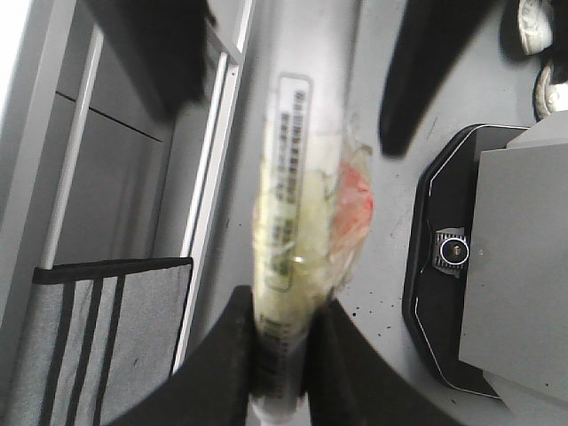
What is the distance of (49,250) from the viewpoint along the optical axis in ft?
1.137

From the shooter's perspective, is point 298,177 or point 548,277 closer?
point 298,177

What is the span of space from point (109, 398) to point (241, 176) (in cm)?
66.9

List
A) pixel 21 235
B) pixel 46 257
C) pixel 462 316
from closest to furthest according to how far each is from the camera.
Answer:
pixel 21 235, pixel 46 257, pixel 462 316

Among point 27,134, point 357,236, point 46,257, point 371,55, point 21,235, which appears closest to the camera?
point 357,236

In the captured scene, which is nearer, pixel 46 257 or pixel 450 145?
pixel 46 257

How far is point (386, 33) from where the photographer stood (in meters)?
1.034

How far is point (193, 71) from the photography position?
3.65 inches

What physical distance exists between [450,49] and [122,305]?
0.446 meters

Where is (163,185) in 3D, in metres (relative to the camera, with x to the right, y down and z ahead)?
(-0.299, -0.025, 1.083)

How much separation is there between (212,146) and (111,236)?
35.6 cm

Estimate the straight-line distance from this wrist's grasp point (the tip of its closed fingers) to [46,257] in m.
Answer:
0.296

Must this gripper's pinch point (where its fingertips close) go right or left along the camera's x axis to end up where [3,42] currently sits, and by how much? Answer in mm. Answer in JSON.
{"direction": "left", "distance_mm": 152}

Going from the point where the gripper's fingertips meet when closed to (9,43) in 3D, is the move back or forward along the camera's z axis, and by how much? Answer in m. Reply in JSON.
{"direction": "forward", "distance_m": 0.124}

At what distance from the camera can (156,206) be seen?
1063 mm

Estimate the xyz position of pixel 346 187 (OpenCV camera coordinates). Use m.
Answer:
(0.014, -0.002, 0.097)

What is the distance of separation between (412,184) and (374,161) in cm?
9.6

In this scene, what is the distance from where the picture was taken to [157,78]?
0.262 ft

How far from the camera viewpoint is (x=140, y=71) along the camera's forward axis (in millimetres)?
79

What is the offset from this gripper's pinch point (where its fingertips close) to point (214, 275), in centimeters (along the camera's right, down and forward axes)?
(-16.8, 15.9, 93.2)

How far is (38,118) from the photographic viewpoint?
10.98 inches

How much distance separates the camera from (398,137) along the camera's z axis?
0.260 ft

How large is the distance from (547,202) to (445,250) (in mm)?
243

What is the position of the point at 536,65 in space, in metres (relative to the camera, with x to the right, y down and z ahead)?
(0.540, -0.279, 0.947)

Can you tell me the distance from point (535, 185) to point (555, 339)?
20.5cm

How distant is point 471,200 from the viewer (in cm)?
83.9

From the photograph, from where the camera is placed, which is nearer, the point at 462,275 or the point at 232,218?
the point at 462,275
